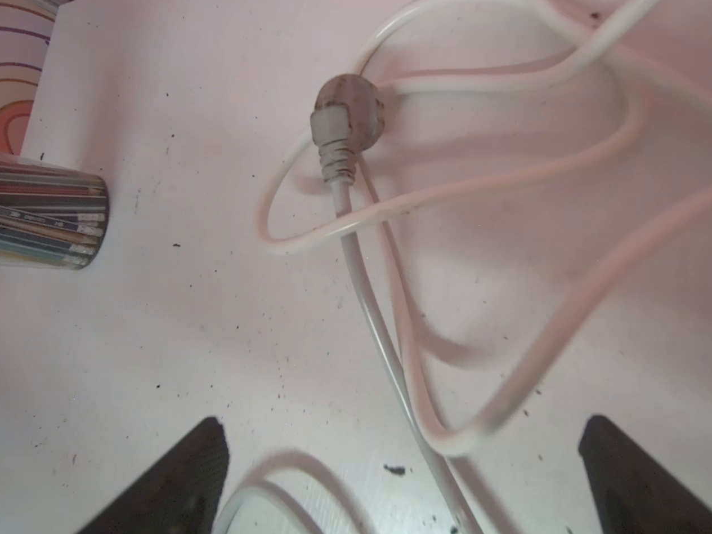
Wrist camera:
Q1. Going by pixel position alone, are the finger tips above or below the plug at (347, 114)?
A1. Below.

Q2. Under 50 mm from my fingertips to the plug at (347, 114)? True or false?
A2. False.

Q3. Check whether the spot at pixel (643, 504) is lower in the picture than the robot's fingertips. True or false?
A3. True.

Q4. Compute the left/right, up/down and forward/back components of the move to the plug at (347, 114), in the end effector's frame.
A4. 25 mm to the left, 54 mm up, 102 mm forward.

